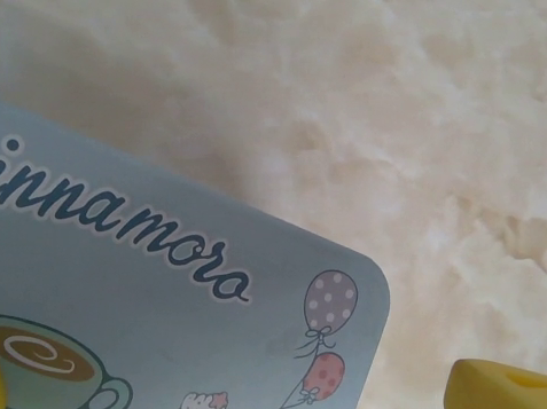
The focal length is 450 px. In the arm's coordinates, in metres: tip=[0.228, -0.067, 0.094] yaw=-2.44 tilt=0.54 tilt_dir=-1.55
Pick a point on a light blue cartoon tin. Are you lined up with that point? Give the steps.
Light blue cartoon tin: at (124, 303)
Spot straight below the gripper: (207, 363)
Offset right in the image: about -0.019 m
Offset up in the image: about 0.015 m
Image right, in the arm's axes = (cos(yaw), sin(yaw)) = (cos(-2.44), sin(-2.44)) = (-0.764, -0.645)
Image up, in the arm's axes = (-sin(yaw), cos(yaw)) = (0.645, -0.764)
Move = offset right * image right + offset up * image up = -0.019 * (-0.764, -0.645) + 0.015 * (0.645, -0.764) = (0.024, 0.001) m
New position = tip + move = (0.228, -0.067) + (0.024, 0.001) = (0.252, -0.066) m
Distance to move = sqrt(0.024^2 + 0.001^2) = 0.024 m
Lined up (within 0.02 m)? 0.024 >= 0.02, so no
